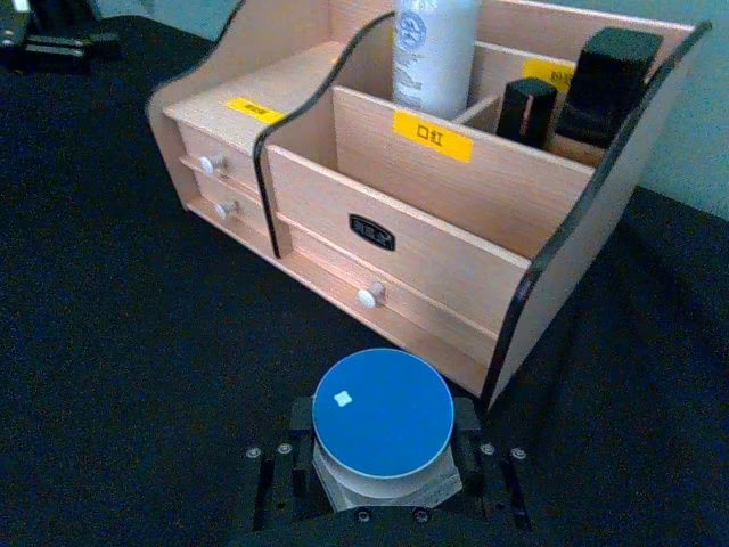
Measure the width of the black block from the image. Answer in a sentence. I'd estimate 30mm.
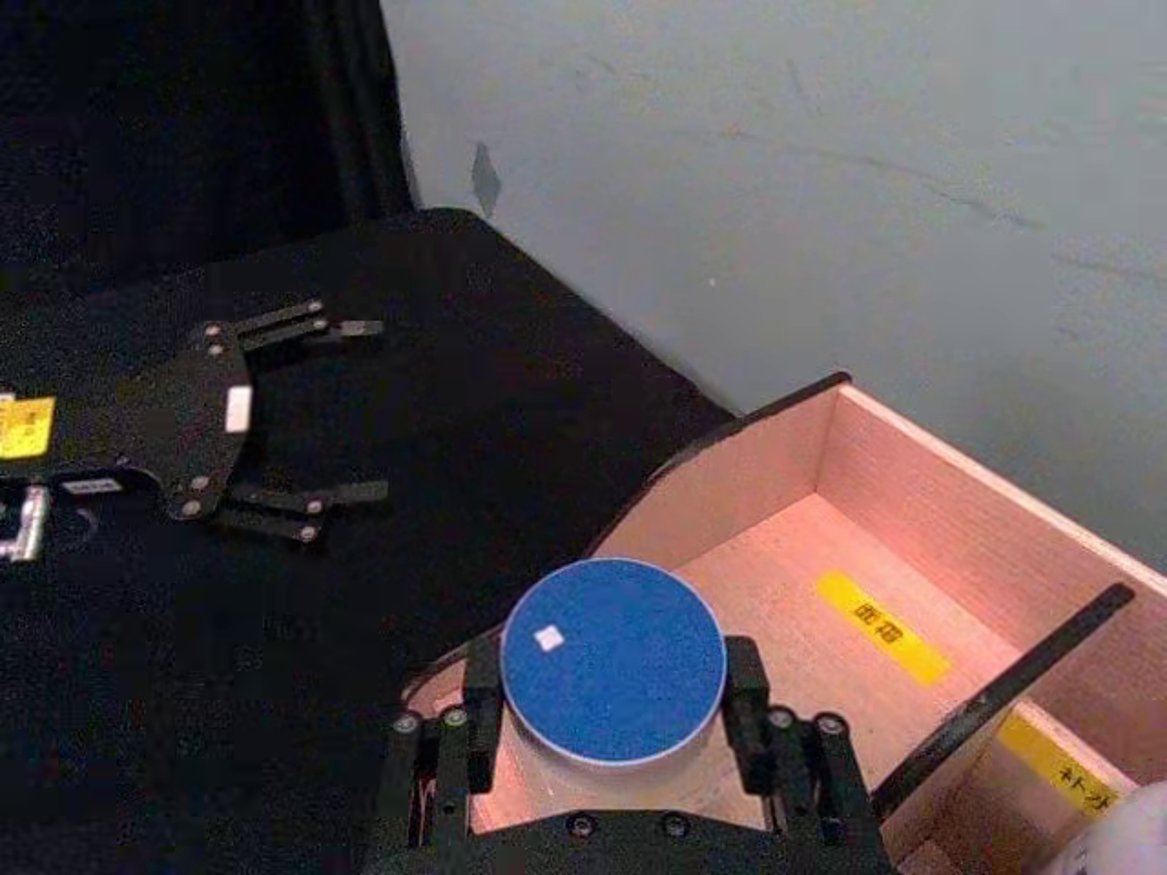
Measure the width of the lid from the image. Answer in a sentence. I'd estimate 47mm.
